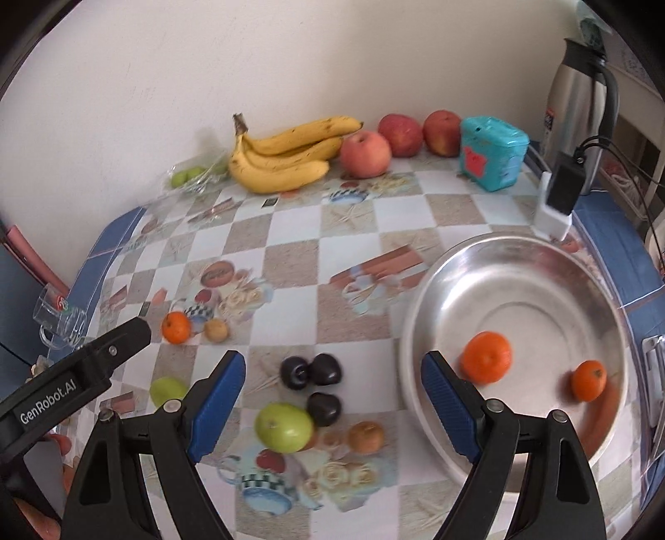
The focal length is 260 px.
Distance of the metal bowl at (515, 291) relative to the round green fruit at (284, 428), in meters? 0.233 meters
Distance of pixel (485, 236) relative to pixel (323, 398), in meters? 0.200 meters
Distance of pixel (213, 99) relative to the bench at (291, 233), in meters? 0.339 meters
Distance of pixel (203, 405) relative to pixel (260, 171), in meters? 0.359 meters
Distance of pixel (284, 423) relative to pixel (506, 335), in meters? 0.194 meters
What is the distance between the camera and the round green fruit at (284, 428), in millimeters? 141 millimeters
